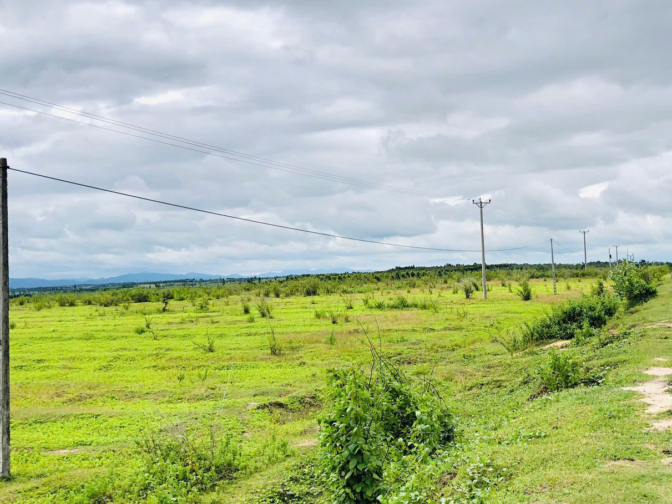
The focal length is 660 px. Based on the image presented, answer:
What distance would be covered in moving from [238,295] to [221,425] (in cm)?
5023

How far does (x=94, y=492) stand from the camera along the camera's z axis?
38.9 ft

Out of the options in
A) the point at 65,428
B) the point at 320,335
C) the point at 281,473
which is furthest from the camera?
the point at 320,335

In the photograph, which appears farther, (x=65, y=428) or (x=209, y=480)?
(x=65, y=428)

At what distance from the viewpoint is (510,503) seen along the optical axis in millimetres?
7127

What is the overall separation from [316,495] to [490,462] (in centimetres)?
357

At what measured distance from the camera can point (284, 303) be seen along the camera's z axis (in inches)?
2176

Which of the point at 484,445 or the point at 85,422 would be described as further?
the point at 85,422

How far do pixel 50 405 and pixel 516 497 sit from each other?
1501 cm

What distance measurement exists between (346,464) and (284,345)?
732 inches

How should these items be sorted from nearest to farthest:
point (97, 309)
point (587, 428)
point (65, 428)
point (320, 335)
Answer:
point (587, 428) < point (65, 428) < point (320, 335) < point (97, 309)

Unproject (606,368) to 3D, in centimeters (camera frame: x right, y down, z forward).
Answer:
(642, 276, 1556)

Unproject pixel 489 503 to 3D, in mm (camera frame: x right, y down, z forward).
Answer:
(1705, 2765, 7405)

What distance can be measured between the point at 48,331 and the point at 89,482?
2527 centimetres

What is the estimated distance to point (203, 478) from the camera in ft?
41.0

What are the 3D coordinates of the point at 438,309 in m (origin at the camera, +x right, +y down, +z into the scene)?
(6.72, 3.71, 43.07)

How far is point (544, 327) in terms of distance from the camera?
26.4m

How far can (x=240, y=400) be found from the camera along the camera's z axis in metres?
18.1

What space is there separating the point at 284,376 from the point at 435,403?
9947 mm

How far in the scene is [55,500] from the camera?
11645 mm

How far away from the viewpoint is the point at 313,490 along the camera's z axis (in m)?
11.5

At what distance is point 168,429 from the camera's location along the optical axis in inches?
605

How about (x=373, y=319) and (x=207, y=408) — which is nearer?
(x=207, y=408)
